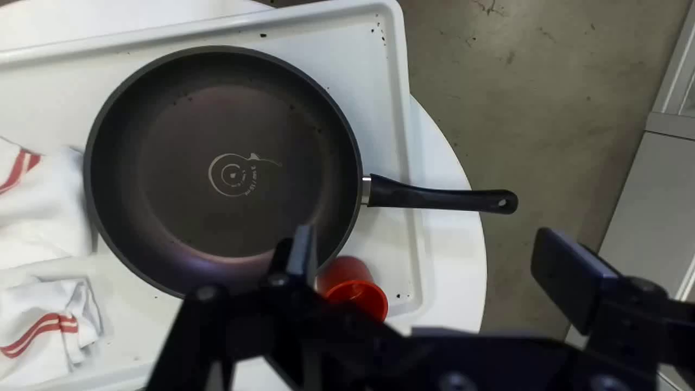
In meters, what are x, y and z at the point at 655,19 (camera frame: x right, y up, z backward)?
(1.042, 0.600, -1.353)

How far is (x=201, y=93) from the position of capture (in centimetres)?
47.8

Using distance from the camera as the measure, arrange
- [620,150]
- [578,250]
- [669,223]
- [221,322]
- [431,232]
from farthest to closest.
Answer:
[620,150] → [669,223] → [431,232] → [578,250] → [221,322]

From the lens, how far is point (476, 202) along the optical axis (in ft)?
1.60

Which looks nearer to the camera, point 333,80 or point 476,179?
point 333,80

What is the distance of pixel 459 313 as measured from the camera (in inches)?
25.18

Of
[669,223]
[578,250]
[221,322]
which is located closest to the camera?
[221,322]

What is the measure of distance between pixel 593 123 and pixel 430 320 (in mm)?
1192

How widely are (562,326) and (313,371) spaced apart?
1.93 metres

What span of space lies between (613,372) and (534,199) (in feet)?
5.13

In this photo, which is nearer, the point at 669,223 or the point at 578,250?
the point at 578,250

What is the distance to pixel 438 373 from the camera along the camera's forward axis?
0.07m

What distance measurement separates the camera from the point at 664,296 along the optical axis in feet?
0.39

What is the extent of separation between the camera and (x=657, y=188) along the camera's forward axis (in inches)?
53.83

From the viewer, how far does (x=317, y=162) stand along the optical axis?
52.3cm

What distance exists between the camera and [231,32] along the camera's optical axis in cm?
45.8

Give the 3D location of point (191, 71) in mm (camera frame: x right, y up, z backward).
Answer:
(-180, 144, -461)

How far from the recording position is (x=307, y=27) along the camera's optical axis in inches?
18.49

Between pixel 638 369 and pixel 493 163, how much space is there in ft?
4.71

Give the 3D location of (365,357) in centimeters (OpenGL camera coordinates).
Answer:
(0.3, -3.3, -8.1)

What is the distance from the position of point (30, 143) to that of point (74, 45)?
0.13 metres

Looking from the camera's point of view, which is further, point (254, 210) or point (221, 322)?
point (254, 210)

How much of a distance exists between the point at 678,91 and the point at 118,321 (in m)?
1.74
